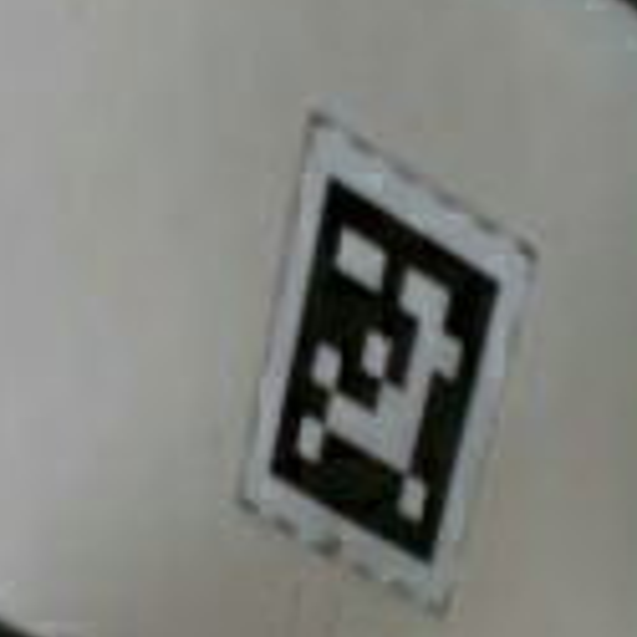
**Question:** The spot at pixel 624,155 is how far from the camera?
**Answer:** around 3.4 in

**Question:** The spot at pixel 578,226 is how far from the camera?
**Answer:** around 3.5 in

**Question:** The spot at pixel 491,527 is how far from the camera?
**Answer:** around 3.6 in

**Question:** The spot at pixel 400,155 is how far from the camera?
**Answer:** around 3.3 in

